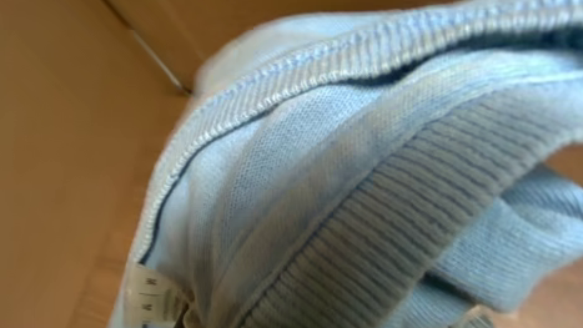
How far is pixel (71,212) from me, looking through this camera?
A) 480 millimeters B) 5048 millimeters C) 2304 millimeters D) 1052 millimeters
A
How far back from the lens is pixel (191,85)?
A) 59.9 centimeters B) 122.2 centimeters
A
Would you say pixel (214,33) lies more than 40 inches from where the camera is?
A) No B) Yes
A
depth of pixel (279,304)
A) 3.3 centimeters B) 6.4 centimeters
B
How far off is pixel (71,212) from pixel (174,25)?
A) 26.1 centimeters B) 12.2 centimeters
A
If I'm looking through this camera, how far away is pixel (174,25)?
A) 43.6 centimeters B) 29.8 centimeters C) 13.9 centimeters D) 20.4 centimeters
A
